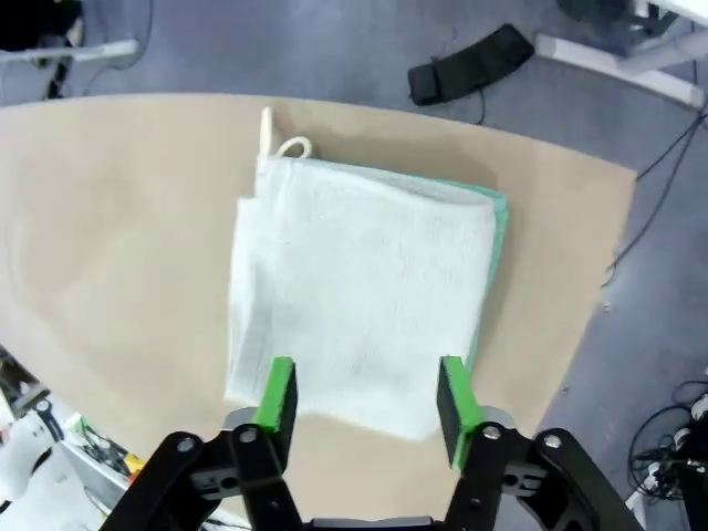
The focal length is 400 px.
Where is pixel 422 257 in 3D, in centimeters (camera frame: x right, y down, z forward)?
(3.9, -1.0, 23.7)

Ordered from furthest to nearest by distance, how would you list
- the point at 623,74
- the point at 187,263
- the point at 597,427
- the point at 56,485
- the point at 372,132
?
the point at 56,485, the point at 597,427, the point at 623,74, the point at 187,263, the point at 372,132

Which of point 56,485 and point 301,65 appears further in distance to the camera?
point 56,485

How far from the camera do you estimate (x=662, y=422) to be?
44.45 inches

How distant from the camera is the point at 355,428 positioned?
37.8cm

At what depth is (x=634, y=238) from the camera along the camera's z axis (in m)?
0.983

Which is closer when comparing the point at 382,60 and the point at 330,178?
the point at 330,178

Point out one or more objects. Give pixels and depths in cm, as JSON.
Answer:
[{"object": "white towel", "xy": [361, 299], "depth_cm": 25.4}]

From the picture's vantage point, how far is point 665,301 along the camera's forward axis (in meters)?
1.001

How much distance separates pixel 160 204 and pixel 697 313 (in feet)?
4.781

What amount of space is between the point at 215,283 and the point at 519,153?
0.287 metres

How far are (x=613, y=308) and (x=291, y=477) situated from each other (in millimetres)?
1096

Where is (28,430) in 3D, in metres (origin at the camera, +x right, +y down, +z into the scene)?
(-0.844, 0.405, 0.722)

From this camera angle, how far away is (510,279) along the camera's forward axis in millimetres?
272

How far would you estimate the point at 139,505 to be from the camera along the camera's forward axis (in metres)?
0.073

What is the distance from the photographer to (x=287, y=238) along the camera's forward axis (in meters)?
0.264

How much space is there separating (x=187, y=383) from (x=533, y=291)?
39.6cm

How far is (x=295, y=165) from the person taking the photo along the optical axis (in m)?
0.256
